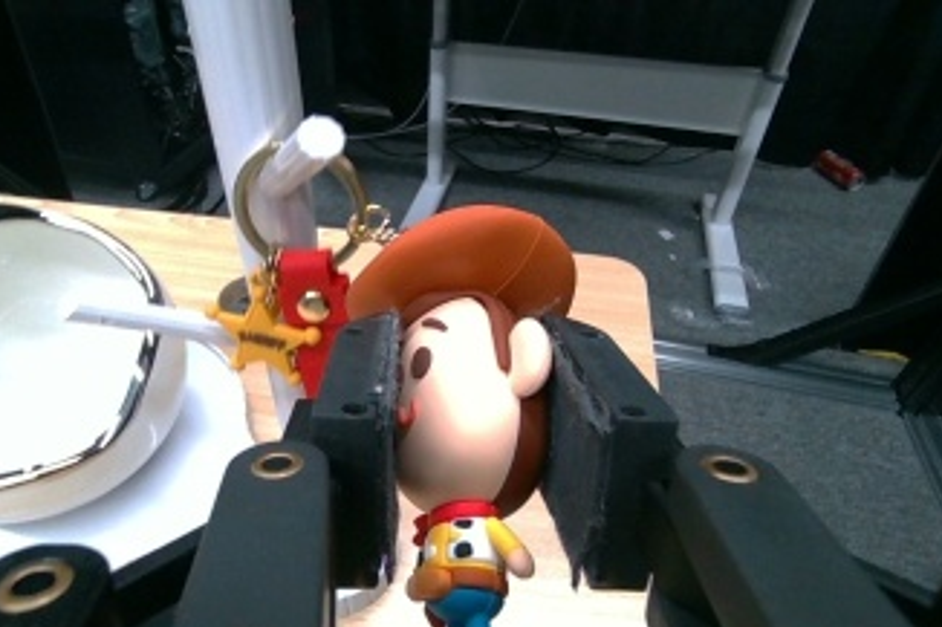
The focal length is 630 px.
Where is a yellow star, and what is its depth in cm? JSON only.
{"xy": [270, 339], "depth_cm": 16.0}
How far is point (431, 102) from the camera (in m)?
1.544
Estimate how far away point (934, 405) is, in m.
1.131
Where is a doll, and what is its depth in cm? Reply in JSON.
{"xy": [472, 273], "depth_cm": 10.2}
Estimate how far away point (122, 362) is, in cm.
30.6
